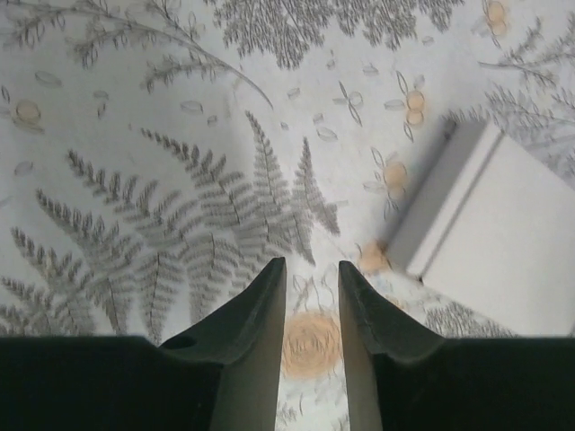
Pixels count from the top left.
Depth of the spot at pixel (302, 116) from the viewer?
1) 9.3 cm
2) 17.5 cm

2) 17.5 cm

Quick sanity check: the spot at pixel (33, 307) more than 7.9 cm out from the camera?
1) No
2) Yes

2) Yes

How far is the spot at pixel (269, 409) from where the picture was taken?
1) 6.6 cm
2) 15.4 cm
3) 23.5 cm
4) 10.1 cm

4) 10.1 cm

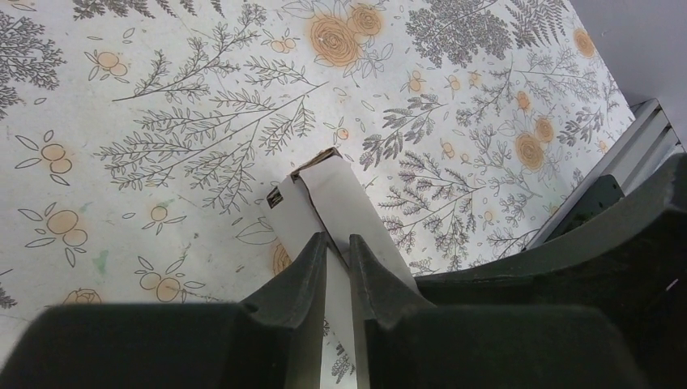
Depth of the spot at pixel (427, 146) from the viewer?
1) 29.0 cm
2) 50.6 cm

1) 29.0 cm

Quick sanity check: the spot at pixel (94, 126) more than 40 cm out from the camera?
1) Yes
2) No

2) No

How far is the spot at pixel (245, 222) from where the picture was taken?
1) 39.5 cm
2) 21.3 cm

2) 21.3 cm

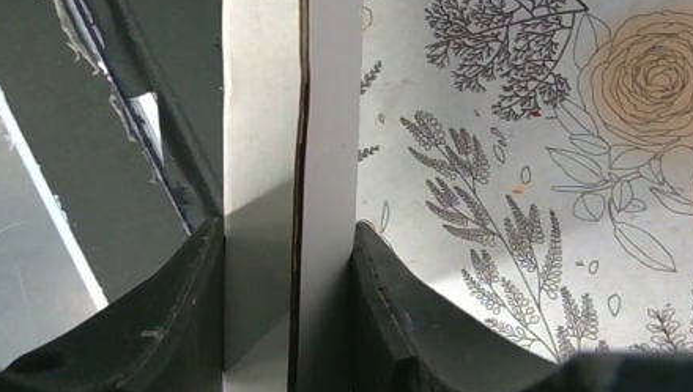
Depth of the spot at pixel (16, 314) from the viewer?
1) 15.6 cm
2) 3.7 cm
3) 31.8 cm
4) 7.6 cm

3) 31.8 cm

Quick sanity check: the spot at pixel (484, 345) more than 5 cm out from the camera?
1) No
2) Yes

2) Yes

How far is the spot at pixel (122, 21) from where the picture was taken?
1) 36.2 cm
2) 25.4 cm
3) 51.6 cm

2) 25.4 cm

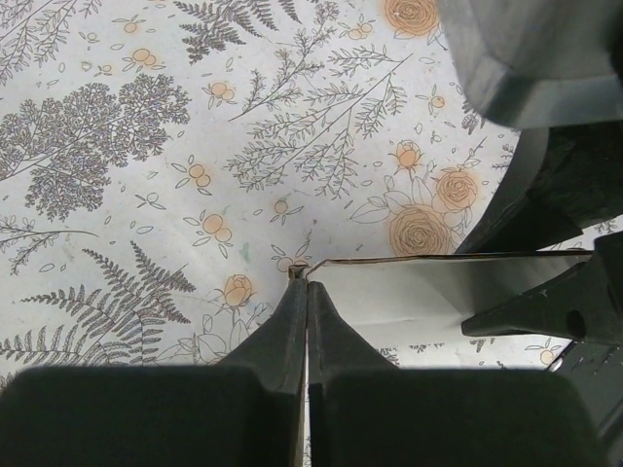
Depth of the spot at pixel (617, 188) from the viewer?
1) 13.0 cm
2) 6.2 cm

1) 13.0 cm

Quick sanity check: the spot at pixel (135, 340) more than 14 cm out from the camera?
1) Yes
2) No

1) Yes

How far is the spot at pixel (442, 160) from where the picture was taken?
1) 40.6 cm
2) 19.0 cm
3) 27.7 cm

3) 27.7 cm

